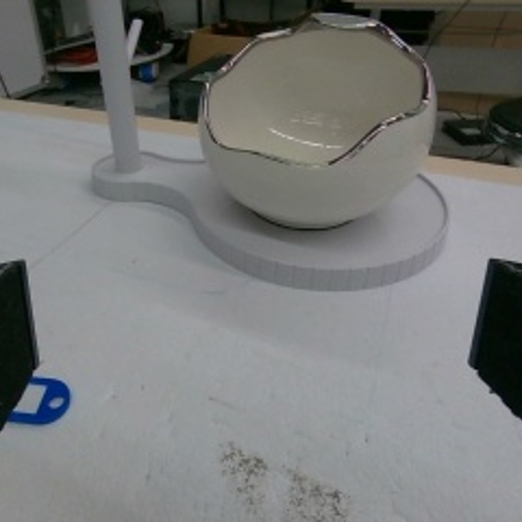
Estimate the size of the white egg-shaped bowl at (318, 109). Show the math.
Real size ≈ 12.4 cm
Opposite edges: (210, 164), (432, 80)
Size in pixels = √((432 − 210)² + (164 − 80)²) = 237 px
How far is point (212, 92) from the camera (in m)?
0.286
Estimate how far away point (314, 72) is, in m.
0.302
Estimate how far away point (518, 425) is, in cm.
19.1
